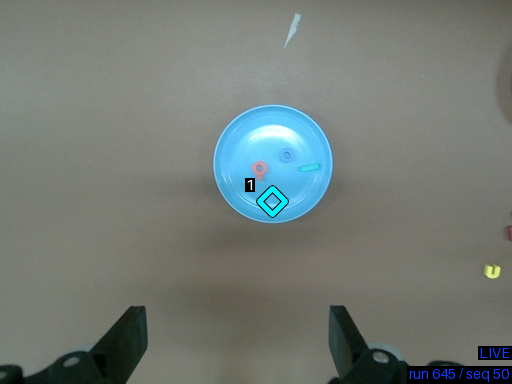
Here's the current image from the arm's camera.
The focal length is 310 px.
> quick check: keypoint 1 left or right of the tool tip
right
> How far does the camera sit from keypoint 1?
54.4 cm
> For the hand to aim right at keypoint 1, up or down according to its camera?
up
